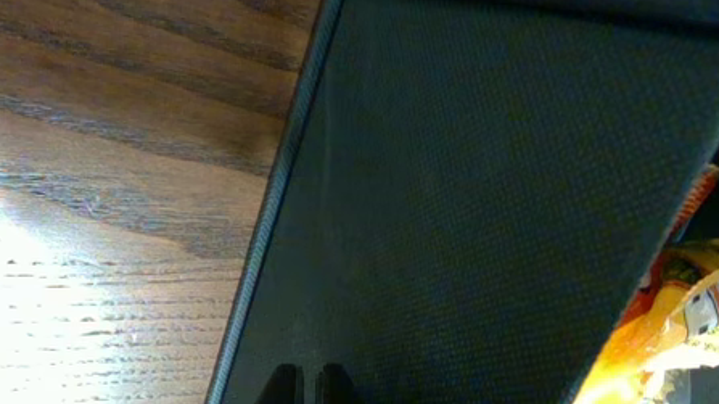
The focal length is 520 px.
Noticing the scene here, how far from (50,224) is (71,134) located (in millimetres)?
20

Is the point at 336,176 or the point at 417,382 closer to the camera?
the point at 417,382

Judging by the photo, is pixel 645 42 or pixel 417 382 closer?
pixel 645 42

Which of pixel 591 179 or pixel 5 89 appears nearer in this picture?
pixel 591 179

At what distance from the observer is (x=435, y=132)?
0.279 ft

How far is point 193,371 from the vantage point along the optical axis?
13.5 cm

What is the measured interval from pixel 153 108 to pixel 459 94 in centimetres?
6.0

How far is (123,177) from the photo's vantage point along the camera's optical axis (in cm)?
10.4

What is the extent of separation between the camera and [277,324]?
120 millimetres

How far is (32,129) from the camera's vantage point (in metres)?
0.091

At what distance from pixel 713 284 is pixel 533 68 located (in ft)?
0.379

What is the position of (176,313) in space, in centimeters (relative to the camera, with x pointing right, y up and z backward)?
(-4.5, -2.7, -12.5)

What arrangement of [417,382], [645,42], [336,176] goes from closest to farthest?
1. [645,42]
2. [417,382]
3. [336,176]

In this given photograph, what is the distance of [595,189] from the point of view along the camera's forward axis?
0.213 ft

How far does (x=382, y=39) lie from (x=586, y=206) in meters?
0.051

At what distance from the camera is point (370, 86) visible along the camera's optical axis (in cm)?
10.0

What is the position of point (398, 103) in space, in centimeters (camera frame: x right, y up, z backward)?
(0.6, 1.7, -9.3)

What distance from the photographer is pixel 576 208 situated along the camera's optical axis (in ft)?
0.217

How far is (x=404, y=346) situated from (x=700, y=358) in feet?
0.385

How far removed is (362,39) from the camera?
0.104 meters

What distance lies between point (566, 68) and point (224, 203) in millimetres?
78

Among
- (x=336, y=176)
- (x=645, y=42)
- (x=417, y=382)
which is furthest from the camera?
(x=336, y=176)

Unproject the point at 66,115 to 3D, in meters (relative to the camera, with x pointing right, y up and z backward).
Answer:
(-0.056, 0.016, -0.094)
